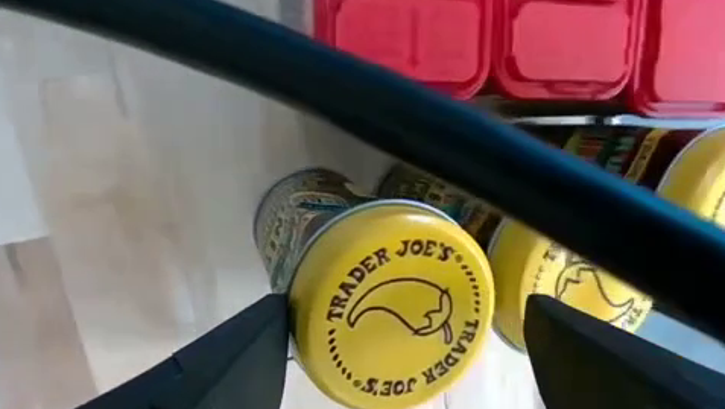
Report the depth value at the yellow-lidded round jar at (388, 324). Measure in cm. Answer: I'd estimate 10.7 cm.
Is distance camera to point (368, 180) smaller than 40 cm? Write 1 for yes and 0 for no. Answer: 1
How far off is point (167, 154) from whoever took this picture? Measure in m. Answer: Depth: 0.232 m.
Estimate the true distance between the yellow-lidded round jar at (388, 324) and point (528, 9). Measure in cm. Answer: That's roughly 9.2 cm.
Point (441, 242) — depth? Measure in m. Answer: Its depth is about 0.107 m.
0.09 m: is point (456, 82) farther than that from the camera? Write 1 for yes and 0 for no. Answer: 1
